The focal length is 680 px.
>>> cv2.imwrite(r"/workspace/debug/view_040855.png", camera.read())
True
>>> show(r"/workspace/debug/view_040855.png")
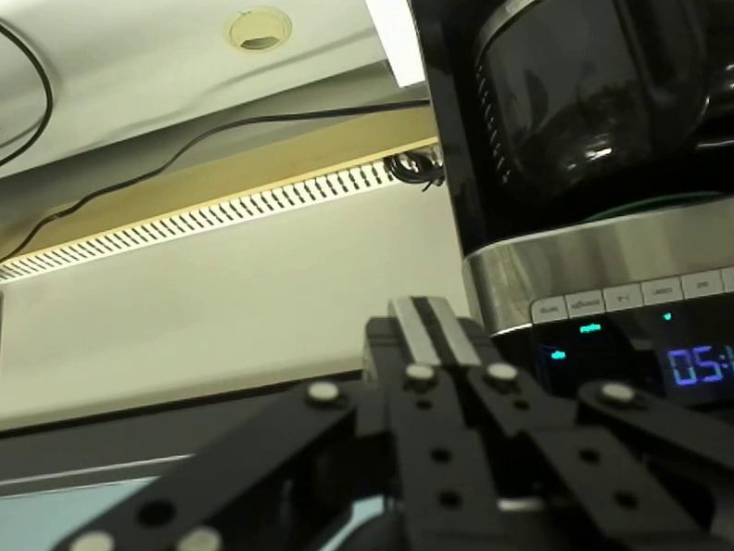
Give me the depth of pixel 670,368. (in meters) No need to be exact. 0.31 meters
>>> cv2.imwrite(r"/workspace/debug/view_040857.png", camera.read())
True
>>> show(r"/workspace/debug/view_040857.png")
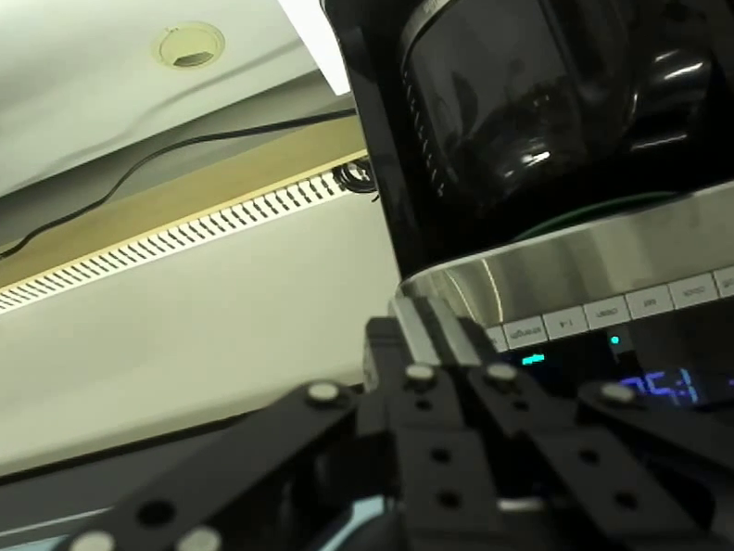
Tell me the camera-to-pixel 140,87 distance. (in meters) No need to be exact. 0.70 meters
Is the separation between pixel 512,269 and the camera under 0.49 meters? yes
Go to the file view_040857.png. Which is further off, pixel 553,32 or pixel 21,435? pixel 21,435
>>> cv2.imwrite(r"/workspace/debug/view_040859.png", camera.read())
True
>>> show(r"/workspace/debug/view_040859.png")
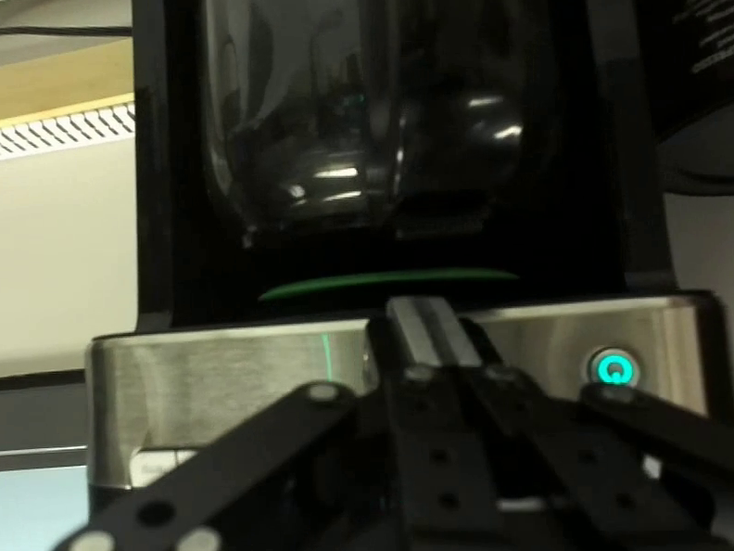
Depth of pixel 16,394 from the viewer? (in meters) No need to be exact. 0.54 meters
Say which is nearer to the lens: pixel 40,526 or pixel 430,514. pixel 430,514
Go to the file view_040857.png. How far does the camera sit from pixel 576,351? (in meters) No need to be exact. 0.28 meters
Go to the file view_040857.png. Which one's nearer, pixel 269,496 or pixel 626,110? pixel 269,496
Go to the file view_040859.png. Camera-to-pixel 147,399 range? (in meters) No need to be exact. 0.18 meters
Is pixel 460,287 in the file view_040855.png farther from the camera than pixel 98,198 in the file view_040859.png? yes
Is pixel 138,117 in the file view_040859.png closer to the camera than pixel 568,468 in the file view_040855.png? no
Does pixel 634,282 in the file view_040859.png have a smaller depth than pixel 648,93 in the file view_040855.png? yes
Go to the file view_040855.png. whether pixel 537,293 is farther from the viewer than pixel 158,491 yes
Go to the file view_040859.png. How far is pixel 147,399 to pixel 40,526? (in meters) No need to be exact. 0.49 meters
